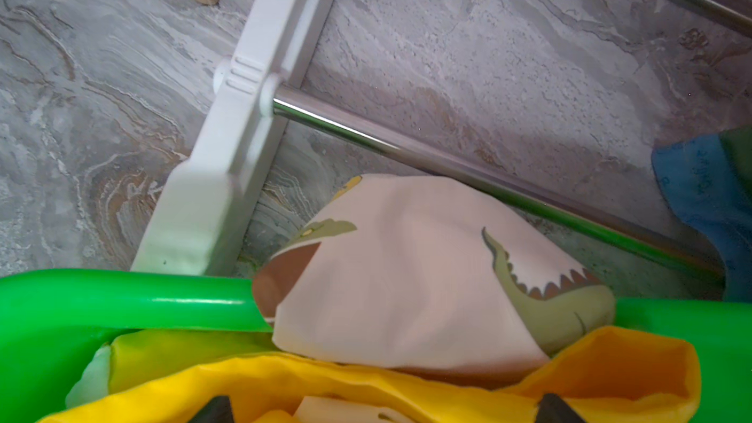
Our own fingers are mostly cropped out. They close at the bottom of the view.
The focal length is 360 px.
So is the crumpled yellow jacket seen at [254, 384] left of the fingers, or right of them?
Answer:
left
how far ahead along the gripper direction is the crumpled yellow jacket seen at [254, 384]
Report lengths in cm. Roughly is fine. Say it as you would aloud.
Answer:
three centimetres
